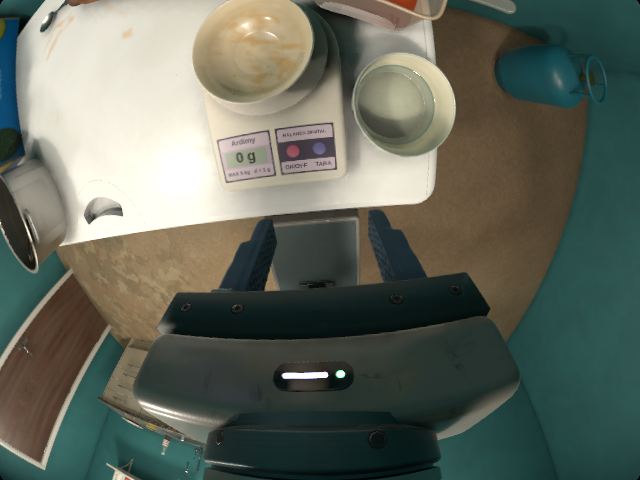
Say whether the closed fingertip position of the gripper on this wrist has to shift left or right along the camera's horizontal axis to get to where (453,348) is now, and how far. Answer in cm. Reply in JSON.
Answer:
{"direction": "right", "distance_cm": 3.3}

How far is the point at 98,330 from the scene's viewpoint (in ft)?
5.845

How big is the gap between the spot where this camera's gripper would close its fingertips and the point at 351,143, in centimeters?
16.4

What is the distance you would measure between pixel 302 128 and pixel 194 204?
0.642ft

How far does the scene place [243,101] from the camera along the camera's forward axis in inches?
7.25

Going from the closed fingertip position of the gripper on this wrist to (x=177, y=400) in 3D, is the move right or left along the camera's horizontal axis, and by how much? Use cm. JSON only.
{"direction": "left", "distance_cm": 3.7}

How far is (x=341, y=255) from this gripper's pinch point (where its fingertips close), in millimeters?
939

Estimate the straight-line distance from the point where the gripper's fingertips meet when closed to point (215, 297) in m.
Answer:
0.099

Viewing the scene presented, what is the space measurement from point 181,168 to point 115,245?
5.782 feet

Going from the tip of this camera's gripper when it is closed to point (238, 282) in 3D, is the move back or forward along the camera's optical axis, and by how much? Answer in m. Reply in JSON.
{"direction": "back", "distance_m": 0.061}

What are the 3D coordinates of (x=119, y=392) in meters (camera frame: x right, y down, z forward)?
(-1.960, 1.490, 1.408)

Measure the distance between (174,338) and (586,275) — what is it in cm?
235.6

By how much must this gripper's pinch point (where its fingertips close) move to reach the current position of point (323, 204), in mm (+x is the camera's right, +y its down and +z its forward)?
(4, -39, 159)

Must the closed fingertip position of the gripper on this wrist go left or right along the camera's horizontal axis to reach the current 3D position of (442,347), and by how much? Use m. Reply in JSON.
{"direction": "right", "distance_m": 0.030}

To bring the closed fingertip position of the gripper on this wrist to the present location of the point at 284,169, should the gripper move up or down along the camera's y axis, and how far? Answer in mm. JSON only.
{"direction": "up", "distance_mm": 73}

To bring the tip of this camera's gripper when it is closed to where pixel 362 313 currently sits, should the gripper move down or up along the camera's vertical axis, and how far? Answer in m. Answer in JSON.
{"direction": "down", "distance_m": 0.030}

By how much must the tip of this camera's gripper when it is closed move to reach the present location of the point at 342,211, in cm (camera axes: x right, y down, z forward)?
(9.8, -11.6, 88.3)

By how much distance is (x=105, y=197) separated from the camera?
1.003ft

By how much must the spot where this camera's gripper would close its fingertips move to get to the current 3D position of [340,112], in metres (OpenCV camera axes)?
(0.022, -0.130, 0.073)

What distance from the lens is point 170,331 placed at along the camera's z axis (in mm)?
65
